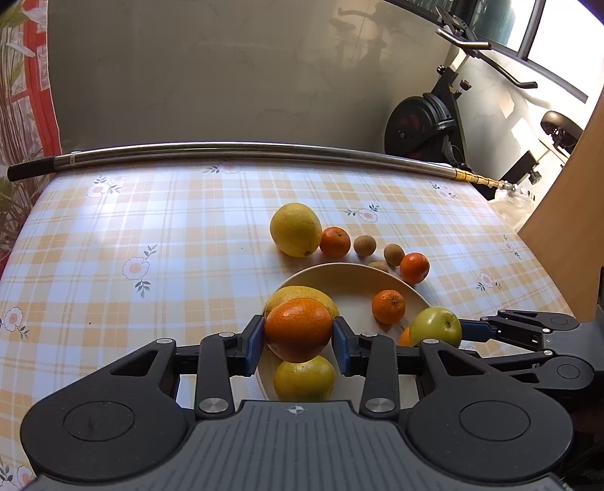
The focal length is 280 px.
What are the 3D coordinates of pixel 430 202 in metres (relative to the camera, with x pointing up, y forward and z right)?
(0.100, 0.487, 0.250)

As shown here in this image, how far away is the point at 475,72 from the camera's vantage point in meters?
1.04

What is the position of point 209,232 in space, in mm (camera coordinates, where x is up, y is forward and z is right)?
(27, 325, -104)

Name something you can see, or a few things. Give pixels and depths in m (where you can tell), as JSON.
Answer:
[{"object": "wooden panel", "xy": [566, 227]}, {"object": "cream plate", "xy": [340, 274], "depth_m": 0.294}, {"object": "long metal pole", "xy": [264, 148], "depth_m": 0.453}, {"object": "exercise bike", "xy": [427, 125], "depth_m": 1.145}]

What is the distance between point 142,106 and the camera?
1100mm

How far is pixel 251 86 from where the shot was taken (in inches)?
47.22

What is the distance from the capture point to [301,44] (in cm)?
108.0

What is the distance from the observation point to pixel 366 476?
3.9cm

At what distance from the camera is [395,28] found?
3.478 feet

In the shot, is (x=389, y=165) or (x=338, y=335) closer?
(x=338, y=335)

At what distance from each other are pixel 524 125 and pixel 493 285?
3.575 ft

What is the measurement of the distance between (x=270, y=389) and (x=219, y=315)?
92 millimetres

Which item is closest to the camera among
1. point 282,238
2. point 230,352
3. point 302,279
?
point 230,352

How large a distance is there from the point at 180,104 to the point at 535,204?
5.045 feet

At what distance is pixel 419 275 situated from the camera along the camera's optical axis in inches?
12.39

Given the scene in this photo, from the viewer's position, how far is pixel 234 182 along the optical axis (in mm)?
404

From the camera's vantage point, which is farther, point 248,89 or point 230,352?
point 248,89

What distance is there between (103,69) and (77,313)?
1.34 m
